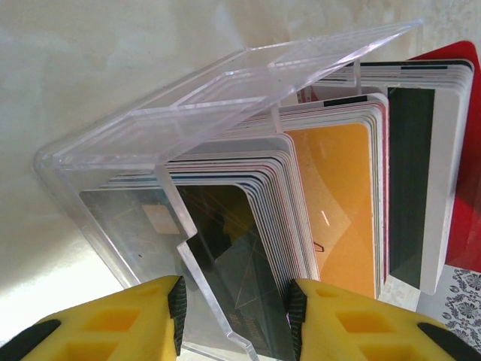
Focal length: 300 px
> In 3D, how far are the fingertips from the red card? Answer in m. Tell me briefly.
The gap from the gripper tips to the red card is around 0.092 meters.
